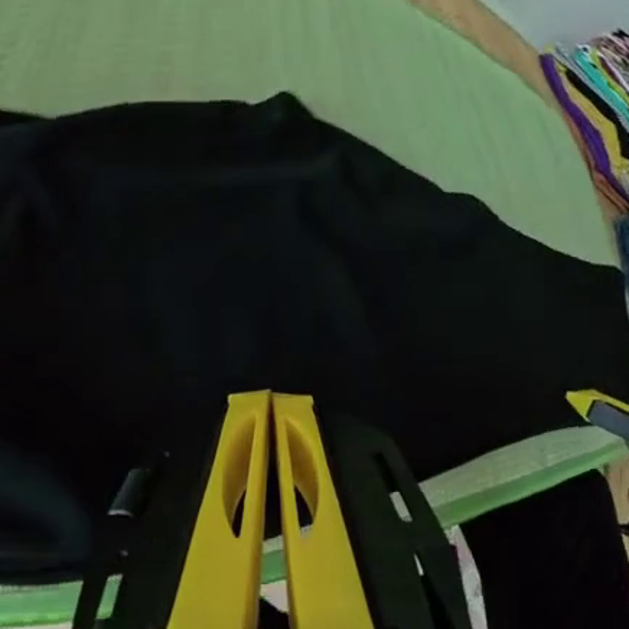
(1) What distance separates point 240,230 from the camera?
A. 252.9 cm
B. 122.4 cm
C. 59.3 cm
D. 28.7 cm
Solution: D.
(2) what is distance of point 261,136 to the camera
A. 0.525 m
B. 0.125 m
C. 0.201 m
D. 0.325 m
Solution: D.
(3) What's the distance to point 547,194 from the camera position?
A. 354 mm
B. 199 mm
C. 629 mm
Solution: C.
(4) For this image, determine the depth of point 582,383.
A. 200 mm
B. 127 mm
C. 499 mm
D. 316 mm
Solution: C.
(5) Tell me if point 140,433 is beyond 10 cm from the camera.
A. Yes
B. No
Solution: A.
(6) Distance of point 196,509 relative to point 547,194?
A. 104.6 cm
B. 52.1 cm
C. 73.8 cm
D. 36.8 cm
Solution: C.
